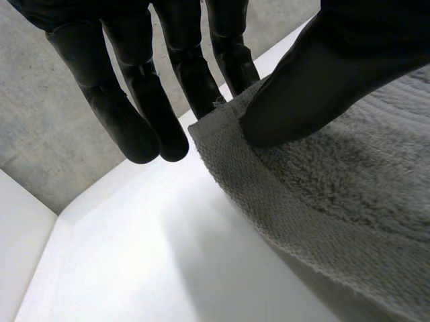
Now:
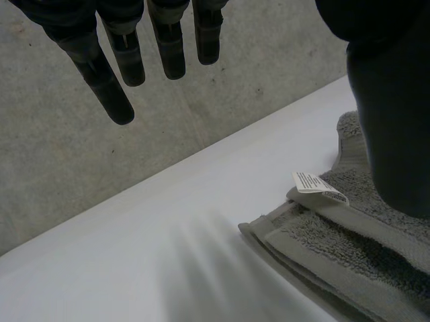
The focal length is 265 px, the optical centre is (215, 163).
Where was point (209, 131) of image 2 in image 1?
[259, 38]
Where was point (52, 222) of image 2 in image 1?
[110, 163]
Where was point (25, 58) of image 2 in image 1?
out of view
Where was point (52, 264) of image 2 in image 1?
[141, 188]
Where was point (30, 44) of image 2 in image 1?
out of view
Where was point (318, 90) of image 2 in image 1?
out of view
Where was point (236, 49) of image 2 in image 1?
out of view
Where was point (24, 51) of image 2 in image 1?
out of view
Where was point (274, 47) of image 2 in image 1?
out of view
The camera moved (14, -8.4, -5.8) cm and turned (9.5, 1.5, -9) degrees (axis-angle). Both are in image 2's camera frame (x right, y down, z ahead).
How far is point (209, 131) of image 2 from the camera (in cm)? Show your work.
In image 1: (259, 38)
Lens distortion: small
With the camera's turn undone = (259, 38) rotated by (-9.5, -1.5, 9) degrees = (264, 96)
Parallax in x = 264 - 209 = 55 px
Pixels from centre = 264 - 215 = 49 px
Depth = (focal length * move right - pixels from centre * move ahead) / parallax = (265 * 14 - 49 * (-5.8)) / 55 = (3710 - (-284.2)) / 55 = 3994.2 / 55 = 72.6 cm
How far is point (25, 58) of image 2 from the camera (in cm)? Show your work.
In image 1: out of view, so can't triangulate
Depth ~ 55.3 cm
